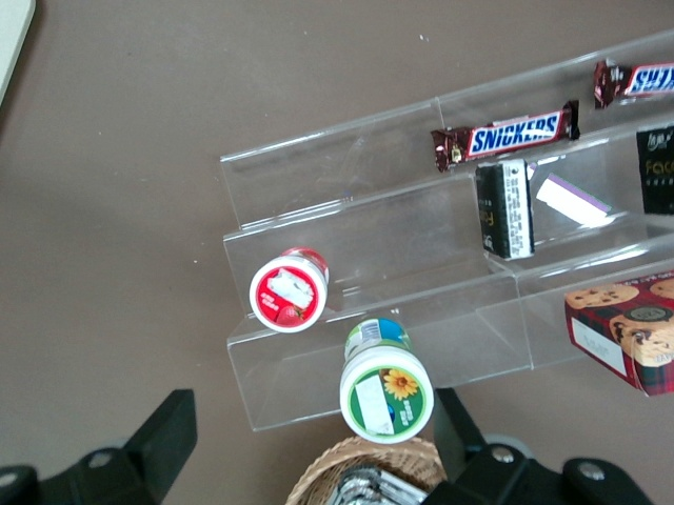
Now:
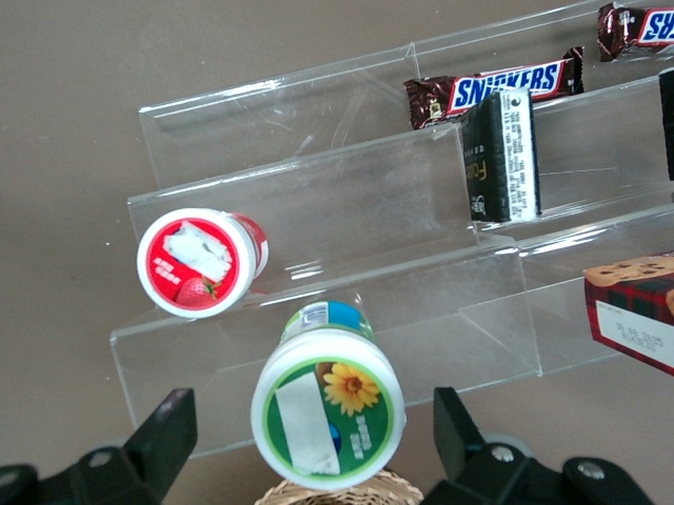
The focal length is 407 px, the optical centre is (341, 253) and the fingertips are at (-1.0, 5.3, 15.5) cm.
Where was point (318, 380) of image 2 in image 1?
[381, 379]
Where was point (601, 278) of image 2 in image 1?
[575, 302]
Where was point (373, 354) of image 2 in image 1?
[413, 362]
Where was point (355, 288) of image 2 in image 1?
[396, 306]
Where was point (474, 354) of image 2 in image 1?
[483, 353]
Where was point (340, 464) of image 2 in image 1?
[394, 428]
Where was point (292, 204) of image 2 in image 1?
[345, 238]
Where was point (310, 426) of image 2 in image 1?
[376, 406]
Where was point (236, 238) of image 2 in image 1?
[316, 279]
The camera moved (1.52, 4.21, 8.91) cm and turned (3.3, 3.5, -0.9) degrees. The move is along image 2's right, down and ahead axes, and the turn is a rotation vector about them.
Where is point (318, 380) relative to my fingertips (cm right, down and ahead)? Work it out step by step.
Match in image 1: (381, 379)
Lens distortion: small
Corrected for the turn = (381, 379) rotated by (-3.3, -3.5, 0.9) degrees = (354, 405)
Disparity in x = 354 - 318 = 36 px
Pixels from centre = 354 - 341 = 13 px
Depth = (focal length * move right - pixels from centre * move ahead) / disparity = (407 * 1.52 - 13 * 8.91) / 36 = (618.64 - 115.83) / 36 = 502.81 / 36 = 14.0 cm
Right of the camera = (x - centre x) * depth / focal length = (318 - 341) * 14.0 / 407 = -0.8 cm
Down from the camera = (y - centre y) * depth / focal length = (380 - 253) * 14.0 / 407 = 4.4 cm
From the fingertips = (right, down, depth) - fingertips = (-0.8, 4.4, 14.0) - (-1.0, 5.3, 15.5) = (0.2, -0.9, -1.5) cm
Between the fingers? maybe
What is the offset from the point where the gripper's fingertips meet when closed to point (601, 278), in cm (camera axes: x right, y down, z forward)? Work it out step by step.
Match in image 1: (575, 302)
Lens distortion: small
Corrected for the turn = (575, 302) rotated by (-3.3, -3.5, 0.9) degrees = (544, 327)
Disparity in x = 544 - 601 = -57 px
Pixels from centre = 544 - 341 = 203 px
Depth = (focal length * move right - pixels from centre * move ahead) / disparity = (407 * 1.52 - 203 * 8.91) / (-57) = (618.64 - 1808.73) / (-57) = -1190.09 / (-57) = 20.9 cm
Right of the camera = (x - centre x) * depth / focal length = (601 - 341) * 20.9 / 407 = 13.4 cm
Down from the camera = (y - centre y) * depth / focal length = (278 - 253) * 20.9 / 407 = 1.3 cm
From the fingertips = (right, down, depth) - fingertips = (13.4, 1.3, 20.9) - (-1.0, 5.3, 15.5) = (14.4, -4.0, 5.4) cm
Between the fingers? no
